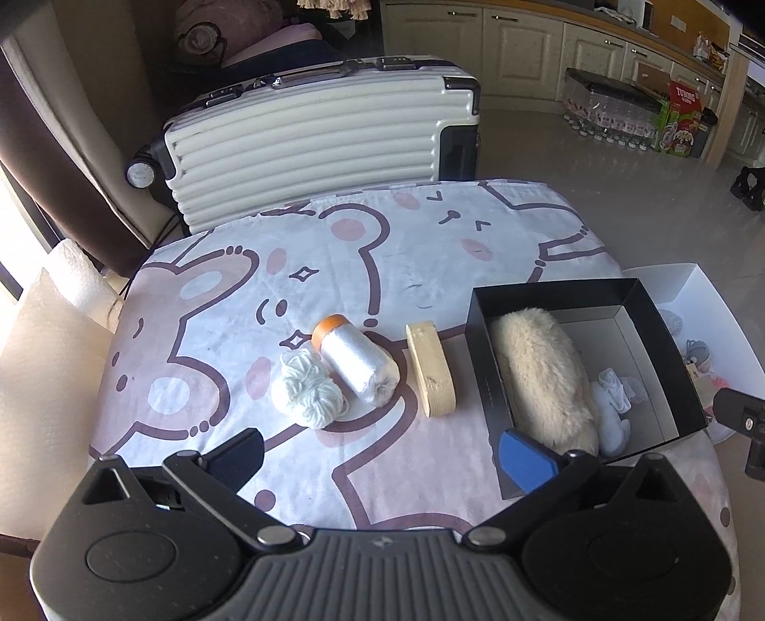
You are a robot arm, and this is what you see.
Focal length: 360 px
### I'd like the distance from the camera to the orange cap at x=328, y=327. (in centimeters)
33.2 centimeters

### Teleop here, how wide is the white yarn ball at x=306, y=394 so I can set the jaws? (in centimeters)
5.6 centimeters

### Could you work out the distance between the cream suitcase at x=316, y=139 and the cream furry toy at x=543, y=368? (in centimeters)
41.9 centimeters

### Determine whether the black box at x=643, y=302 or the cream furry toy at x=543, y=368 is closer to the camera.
the cream furry toy

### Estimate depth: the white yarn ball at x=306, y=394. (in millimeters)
296 millimeters

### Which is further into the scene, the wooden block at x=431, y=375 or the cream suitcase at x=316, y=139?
the cream suitcase

